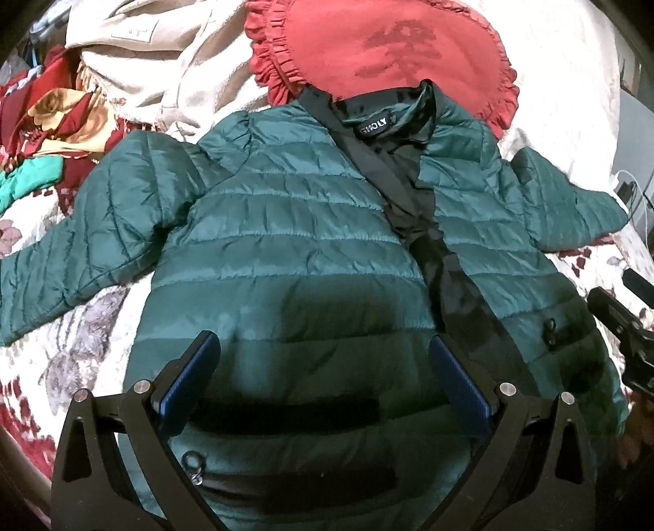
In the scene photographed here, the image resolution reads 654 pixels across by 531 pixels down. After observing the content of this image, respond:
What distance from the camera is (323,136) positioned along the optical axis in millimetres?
285

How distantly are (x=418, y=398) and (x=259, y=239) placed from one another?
0.158 metres

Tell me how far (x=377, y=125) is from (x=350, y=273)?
207 millimetres

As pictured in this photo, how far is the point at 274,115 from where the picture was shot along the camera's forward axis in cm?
28.5

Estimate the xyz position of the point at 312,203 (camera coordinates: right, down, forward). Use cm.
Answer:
(-1.2, -6.1, 23.5)

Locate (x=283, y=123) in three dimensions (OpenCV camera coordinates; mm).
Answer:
(-51, -183, 279)

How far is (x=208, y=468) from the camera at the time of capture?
0.087m

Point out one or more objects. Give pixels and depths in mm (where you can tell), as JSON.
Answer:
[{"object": "green quilted puffer jacket", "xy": [285, 228], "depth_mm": 205}, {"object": "red frilled heart cushion", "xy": [388, 44]}]

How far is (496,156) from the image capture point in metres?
0.301

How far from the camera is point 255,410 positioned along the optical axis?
112 mm

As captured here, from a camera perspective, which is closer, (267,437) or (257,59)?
(267,437)

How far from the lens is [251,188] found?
22.7 cm

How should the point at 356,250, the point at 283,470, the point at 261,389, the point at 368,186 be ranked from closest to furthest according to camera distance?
1. the point at 283,470
2. the point at 261,389
3. the point at 356,250
4. the point at 368,186

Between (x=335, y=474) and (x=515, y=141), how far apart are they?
53.1cm

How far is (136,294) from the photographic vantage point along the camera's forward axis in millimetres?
174

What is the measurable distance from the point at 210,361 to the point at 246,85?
40.0 cm

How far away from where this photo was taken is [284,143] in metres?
0.281

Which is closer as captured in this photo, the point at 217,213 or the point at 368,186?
the point at 217,213
